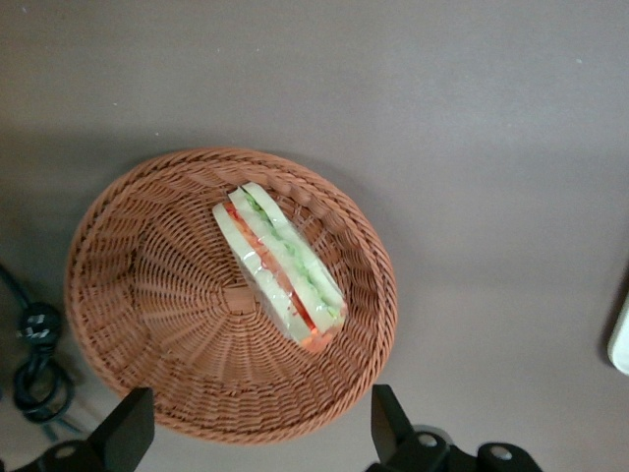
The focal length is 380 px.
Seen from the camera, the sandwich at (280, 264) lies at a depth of 28.3 centimeters.
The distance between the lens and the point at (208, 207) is 35.0 centimeters.
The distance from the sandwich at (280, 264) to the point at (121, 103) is 20.8 centimeters.
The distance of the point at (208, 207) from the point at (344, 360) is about 19.7 centimeters.
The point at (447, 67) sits 32.5 centimeters from the camera.
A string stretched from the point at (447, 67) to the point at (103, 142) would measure 31.3 centimeters.
